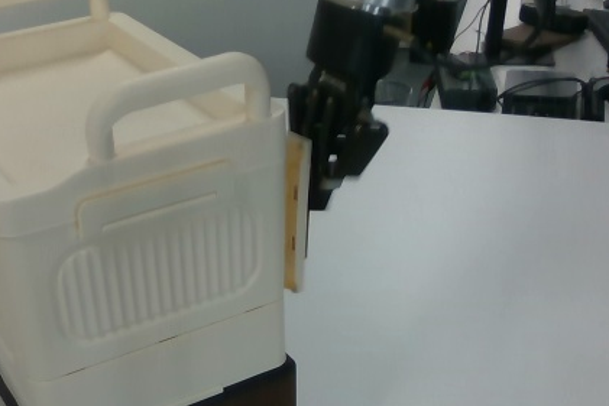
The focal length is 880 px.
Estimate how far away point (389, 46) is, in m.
0.724
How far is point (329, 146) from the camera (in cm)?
76.7
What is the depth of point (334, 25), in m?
0.717
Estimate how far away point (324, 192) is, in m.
0.790
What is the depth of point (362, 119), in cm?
73.5
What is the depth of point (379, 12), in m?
0.710
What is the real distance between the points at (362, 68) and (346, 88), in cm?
2.4
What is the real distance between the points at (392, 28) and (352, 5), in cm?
3.8
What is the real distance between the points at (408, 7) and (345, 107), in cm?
9.2
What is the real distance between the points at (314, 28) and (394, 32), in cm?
6.6
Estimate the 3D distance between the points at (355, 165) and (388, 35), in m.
0.109
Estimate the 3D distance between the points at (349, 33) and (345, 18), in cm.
1.3
